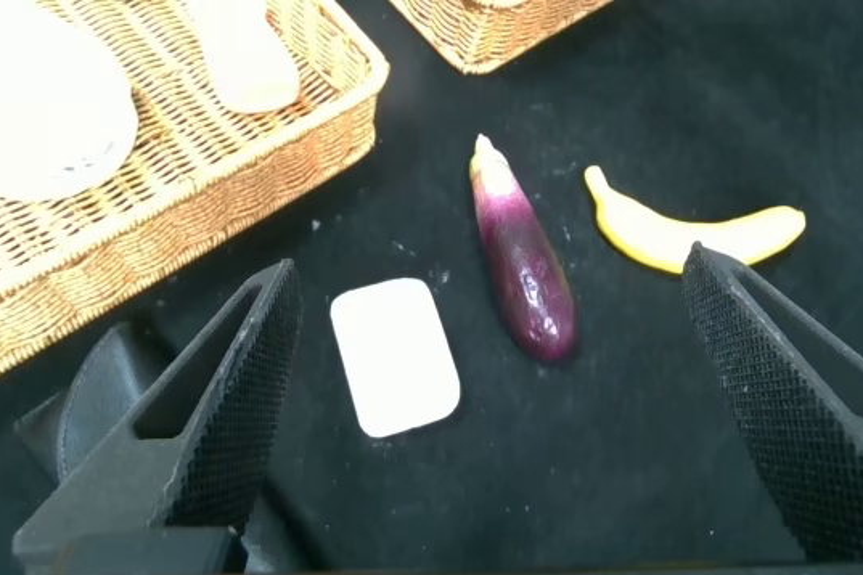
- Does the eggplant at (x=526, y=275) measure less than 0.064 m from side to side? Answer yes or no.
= yes
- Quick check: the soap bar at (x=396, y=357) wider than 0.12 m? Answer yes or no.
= no
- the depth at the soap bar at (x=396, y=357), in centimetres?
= 29.3
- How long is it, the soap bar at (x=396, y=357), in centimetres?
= 8.7
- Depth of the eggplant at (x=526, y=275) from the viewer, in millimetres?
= 318
